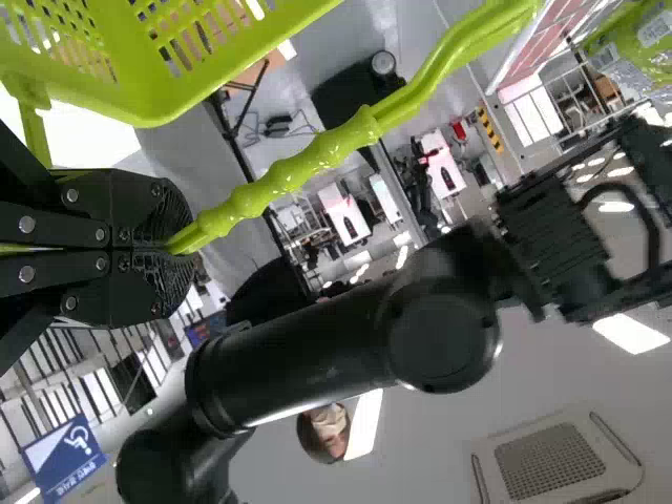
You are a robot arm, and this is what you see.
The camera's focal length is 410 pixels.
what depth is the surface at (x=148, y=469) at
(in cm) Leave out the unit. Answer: 35.0
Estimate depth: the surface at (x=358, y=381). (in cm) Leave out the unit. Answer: 27.5
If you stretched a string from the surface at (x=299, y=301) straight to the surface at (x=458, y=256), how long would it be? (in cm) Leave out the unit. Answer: 132.8
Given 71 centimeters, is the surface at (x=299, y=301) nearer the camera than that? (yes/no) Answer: no
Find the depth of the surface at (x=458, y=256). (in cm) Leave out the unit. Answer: 26.6
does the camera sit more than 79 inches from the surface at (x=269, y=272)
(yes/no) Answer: no
